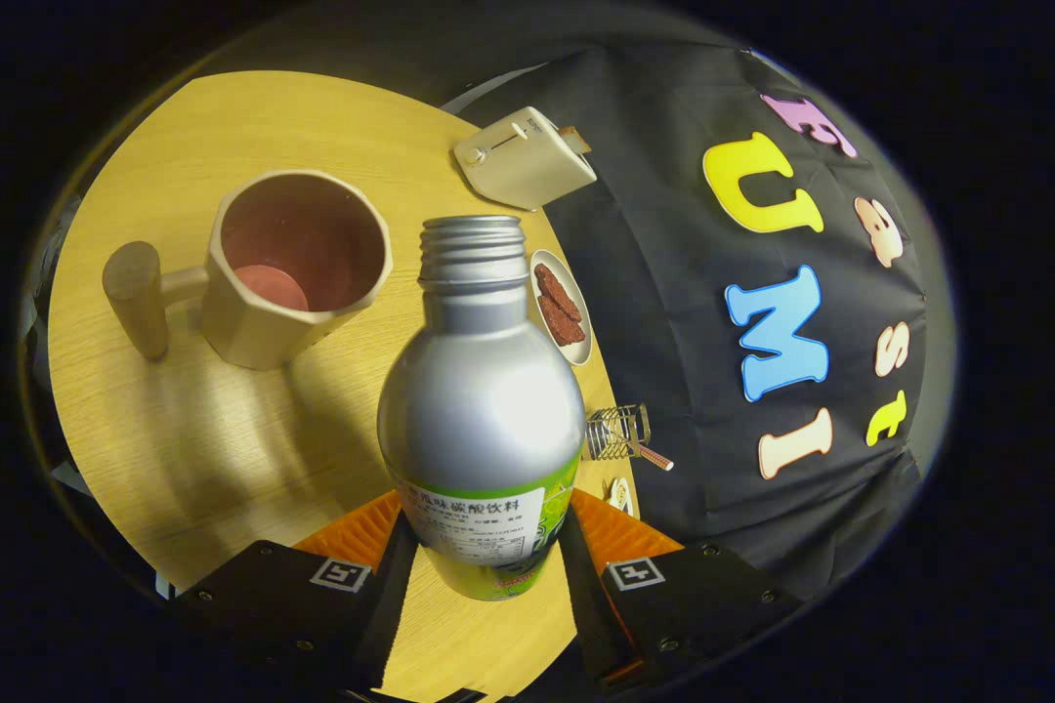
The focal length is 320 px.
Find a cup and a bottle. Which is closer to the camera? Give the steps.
Cup: pixel (299, 268), depth ≈ 18.4 cm
Bottle: pixel (482, 410), depth ≈ 7.2 cm
Comparison: 7.2 < 18.4
Answer: bottle
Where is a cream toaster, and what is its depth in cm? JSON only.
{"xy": [524, 156], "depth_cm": 34.4}
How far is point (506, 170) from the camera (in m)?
0.370
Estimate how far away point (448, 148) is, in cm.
42.9
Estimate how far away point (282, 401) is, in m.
0.180
